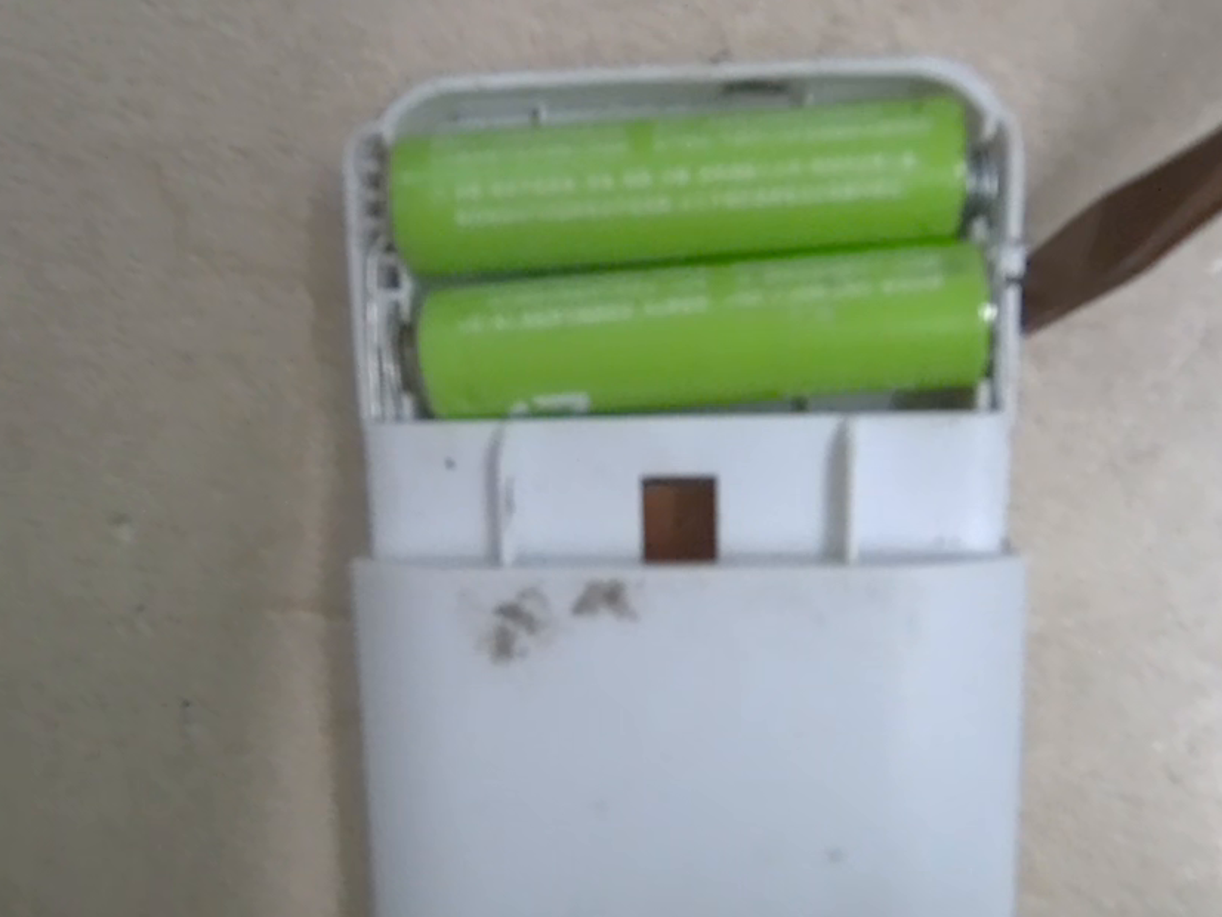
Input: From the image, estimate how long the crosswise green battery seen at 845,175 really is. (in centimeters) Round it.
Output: ~4 cm.
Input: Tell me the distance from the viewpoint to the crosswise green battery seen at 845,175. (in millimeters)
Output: ~73 mm.
